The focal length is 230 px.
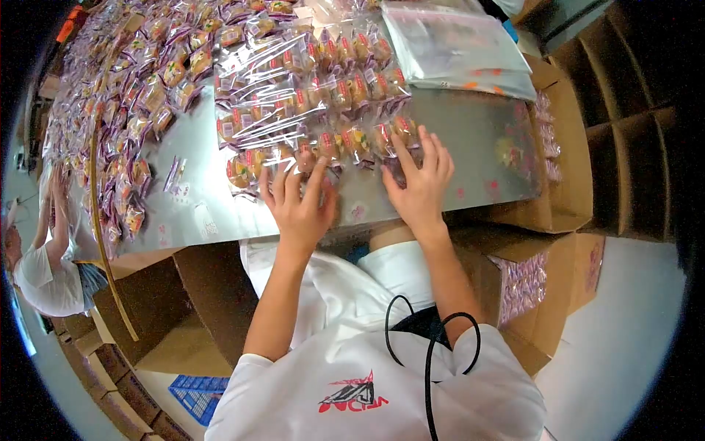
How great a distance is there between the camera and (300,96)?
0.321 m

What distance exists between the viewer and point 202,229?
39.1cm

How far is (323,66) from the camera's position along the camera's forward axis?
0.320 meters

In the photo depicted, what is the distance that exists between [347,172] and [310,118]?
4.67 inches

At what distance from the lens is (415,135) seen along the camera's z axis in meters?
0.339

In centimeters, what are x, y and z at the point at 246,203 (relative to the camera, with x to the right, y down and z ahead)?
(-19.2, -2.7, 39.7)

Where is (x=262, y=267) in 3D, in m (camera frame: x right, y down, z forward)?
(-0.191, 0.108, 0.471)

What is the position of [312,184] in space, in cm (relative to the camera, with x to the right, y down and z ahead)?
(-4.9, -4.6, 30.4)

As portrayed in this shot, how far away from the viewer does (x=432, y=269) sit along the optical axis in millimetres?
367

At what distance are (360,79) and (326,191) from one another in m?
0.202

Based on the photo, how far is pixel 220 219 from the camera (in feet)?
1.292

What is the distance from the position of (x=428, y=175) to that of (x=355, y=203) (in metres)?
0.143

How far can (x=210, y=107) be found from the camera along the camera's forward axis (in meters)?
0.371

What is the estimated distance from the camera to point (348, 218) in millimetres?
405

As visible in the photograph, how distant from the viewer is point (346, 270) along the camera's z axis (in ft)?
1.564

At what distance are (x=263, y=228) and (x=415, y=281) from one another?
335 millimetres

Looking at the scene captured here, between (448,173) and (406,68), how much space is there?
0.230 meters
